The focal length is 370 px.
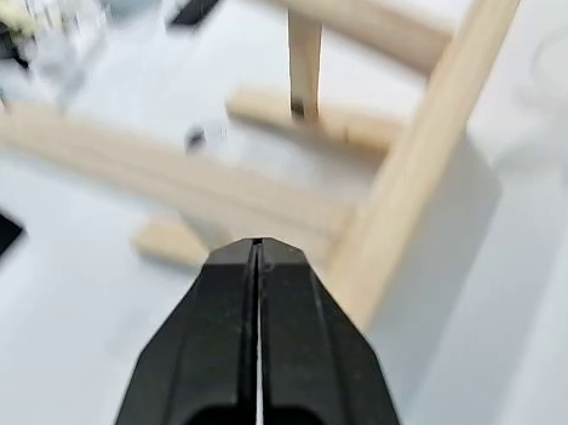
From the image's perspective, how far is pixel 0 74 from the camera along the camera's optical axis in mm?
497

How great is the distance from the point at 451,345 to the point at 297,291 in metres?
0.225

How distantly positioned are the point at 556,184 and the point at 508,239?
0.058m

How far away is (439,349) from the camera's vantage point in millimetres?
254

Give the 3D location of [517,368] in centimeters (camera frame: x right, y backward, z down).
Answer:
(14.5, -23.8, 9.7)

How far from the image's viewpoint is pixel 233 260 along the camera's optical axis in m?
0.080

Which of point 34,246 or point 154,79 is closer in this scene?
point 34,246

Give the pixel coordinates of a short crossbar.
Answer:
(307, 64)

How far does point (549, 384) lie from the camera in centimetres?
23.0

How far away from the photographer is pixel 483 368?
24.2cm

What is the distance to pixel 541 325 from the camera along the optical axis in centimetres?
24.7

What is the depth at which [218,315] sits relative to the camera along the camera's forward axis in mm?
64

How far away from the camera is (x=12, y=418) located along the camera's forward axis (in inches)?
12.11

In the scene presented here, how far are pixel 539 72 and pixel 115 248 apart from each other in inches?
17.14

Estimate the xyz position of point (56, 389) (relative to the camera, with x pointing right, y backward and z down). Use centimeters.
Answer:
(-20.6, -31.3, 16.0)

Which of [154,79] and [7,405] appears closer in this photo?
[7,405]

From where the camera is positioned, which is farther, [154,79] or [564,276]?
[154,79]

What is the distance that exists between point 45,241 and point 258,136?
0.281 metres
